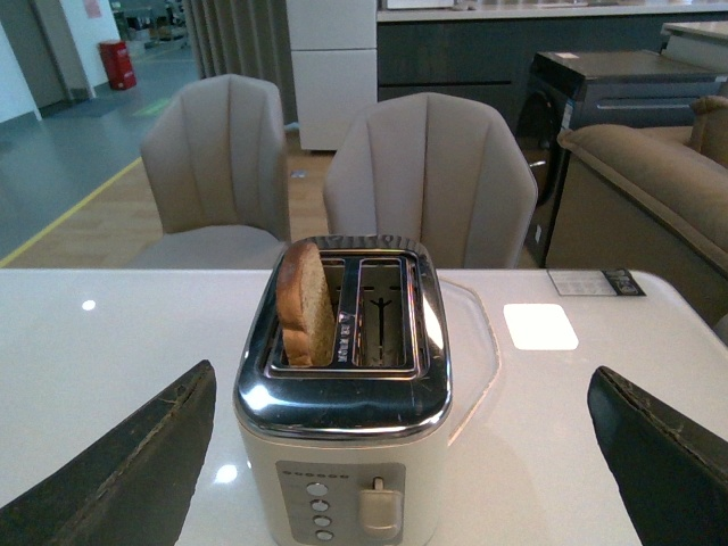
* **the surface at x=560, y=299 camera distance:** 0.69 metres
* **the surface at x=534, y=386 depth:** 0.54 metres
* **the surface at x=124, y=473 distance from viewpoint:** 0.07 metres
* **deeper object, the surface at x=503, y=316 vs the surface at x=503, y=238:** the surface at x=503, y=238
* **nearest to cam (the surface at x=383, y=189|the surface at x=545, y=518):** the surface at x=545, y=518
